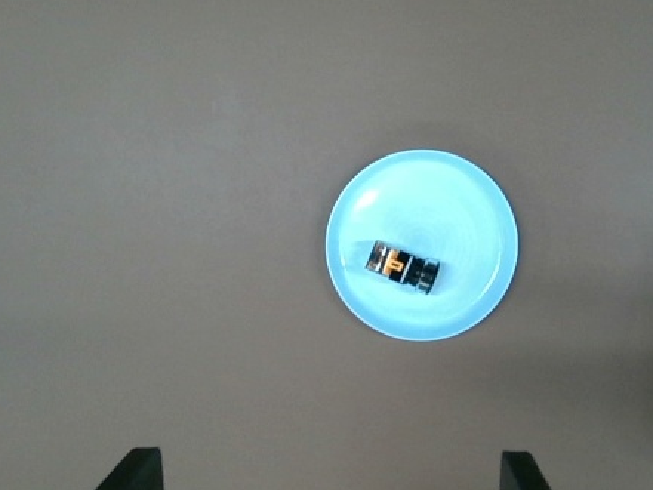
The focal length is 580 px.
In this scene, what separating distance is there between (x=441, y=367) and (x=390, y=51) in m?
0.322

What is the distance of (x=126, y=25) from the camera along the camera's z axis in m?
0.612

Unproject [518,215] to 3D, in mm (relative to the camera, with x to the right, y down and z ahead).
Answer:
(191, -29, 557)

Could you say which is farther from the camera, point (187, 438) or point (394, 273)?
point (187, 438)

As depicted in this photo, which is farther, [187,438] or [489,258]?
[187,438]

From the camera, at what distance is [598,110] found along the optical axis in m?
0.542

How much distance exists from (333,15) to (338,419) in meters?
0.411

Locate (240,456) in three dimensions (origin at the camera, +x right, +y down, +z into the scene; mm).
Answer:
(-91, 226, 610)

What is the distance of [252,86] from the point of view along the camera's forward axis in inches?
23.38

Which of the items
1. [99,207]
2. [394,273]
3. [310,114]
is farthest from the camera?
[99,207]

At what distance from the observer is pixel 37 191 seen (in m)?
0.634

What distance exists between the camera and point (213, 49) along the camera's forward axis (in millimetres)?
599

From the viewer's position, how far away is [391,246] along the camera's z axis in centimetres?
57.4

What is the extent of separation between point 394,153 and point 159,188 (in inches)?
9.73

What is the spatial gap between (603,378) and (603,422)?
0.149 ft

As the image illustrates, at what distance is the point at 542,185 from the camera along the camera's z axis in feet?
1.813

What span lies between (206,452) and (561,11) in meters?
0.577

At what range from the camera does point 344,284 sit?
57.5 centimetres

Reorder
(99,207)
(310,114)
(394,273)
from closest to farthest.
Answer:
1. (394,273)
2. (310,114)
3. (99,207)

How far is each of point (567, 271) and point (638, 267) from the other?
0.069 metres

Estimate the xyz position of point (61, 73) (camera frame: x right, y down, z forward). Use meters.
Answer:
(-0.276, -0.179, 0.625)

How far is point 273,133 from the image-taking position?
0.592 metres

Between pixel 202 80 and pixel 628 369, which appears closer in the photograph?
pixel 628 369
